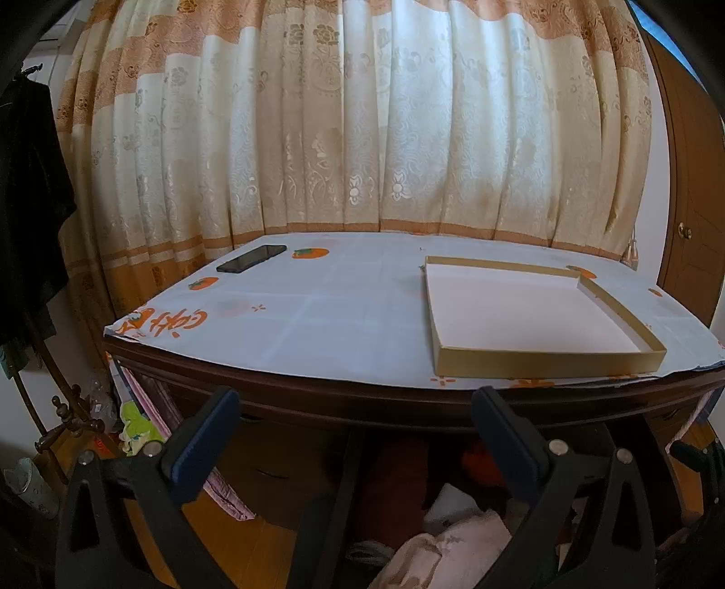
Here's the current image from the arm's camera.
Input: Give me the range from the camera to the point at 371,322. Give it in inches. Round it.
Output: 12 inches
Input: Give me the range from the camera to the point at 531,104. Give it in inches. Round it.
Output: 18 inches
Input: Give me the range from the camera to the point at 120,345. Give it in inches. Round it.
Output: 11 inches
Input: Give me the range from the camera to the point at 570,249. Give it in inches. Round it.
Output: 25 inches
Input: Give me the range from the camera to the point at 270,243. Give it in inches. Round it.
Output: 27 inches
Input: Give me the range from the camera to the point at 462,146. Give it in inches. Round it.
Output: 22 inches
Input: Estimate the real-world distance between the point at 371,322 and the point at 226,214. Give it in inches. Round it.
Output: 26 inches
